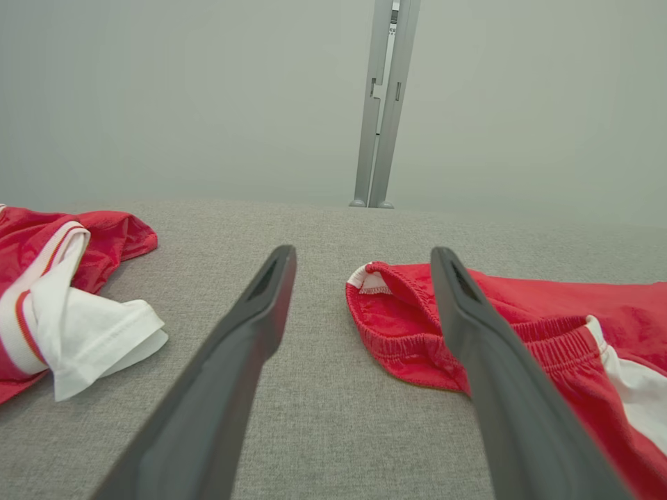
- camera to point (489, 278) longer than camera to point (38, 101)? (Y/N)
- N
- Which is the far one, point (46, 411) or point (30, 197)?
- point (30, 197)
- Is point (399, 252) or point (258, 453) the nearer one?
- point (258, 453)
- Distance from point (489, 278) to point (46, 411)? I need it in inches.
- 12.6 inches
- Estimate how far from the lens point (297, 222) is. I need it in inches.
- 15.8 inches
